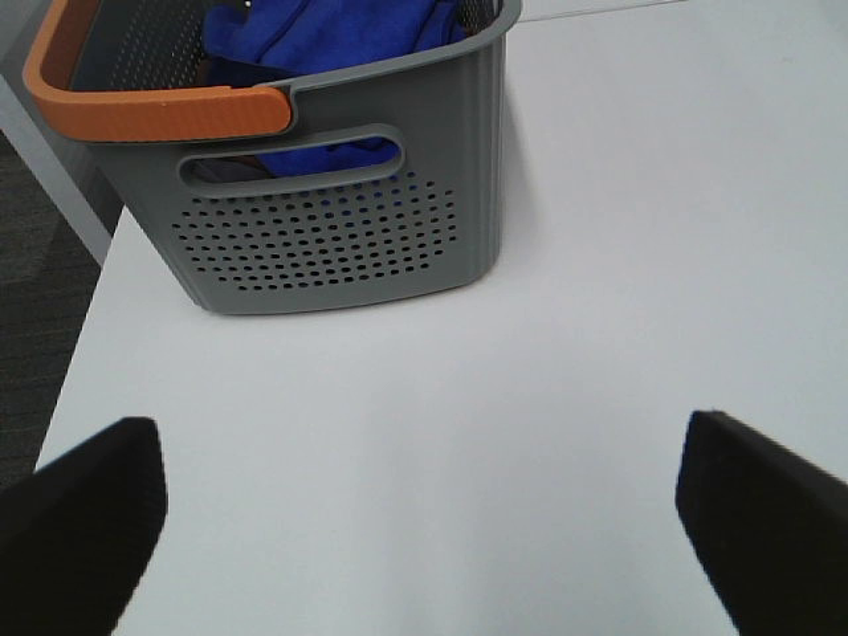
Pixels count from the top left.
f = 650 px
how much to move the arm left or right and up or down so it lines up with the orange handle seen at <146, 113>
Move the gripper 12.8 centimetres left and 3.9 centimetres up.

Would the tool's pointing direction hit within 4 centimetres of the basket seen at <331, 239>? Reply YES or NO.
NO

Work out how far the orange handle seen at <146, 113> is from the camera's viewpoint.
Looks like 31.4 centimetres.

